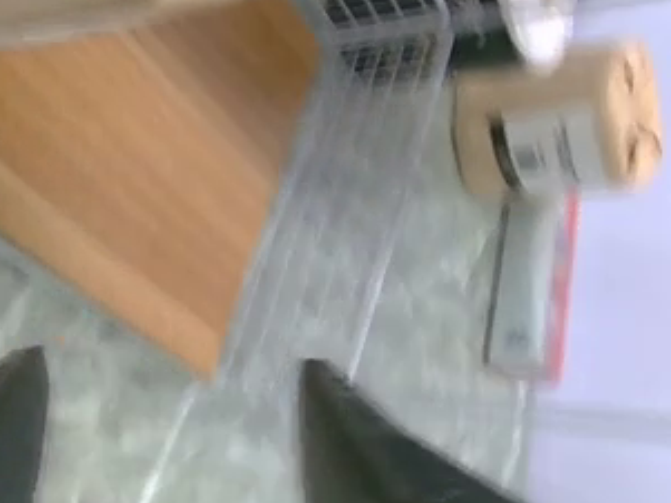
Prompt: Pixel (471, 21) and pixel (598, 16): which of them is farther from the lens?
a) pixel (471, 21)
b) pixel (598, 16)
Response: b

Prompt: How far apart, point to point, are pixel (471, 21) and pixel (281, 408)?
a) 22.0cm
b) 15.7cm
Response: a

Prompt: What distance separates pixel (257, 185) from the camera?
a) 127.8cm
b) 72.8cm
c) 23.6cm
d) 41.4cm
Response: d

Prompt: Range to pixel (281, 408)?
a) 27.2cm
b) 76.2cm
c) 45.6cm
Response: c

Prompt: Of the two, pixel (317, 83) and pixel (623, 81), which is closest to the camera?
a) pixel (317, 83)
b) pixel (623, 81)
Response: a

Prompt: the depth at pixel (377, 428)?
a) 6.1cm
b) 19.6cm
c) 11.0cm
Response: c

